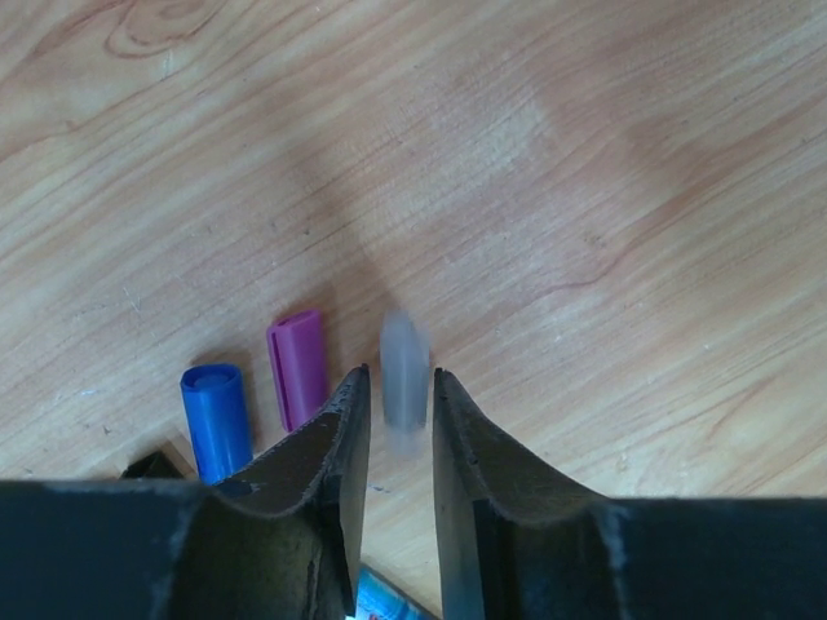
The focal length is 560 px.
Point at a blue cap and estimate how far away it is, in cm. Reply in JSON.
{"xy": [213, 394], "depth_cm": 13.9}
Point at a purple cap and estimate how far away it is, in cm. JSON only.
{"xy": [296, 348], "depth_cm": 14.1}
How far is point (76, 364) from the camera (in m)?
0.147
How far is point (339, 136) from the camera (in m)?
0.135
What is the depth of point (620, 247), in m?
0.152
